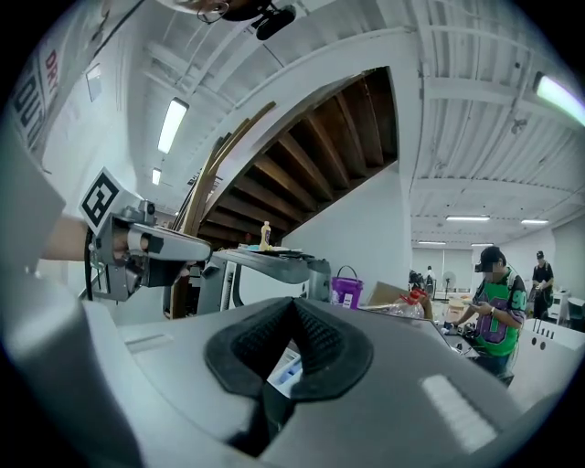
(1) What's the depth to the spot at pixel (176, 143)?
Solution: 176 centimeters
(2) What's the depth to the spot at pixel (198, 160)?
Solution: 213 centimeters
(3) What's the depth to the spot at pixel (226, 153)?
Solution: 126 centimeters
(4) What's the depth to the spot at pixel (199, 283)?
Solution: 148 centimeters
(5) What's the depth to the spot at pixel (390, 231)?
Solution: 148 centimeters
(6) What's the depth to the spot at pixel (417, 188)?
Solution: 200 centimeters
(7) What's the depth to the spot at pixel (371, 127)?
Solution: 107 centimeters
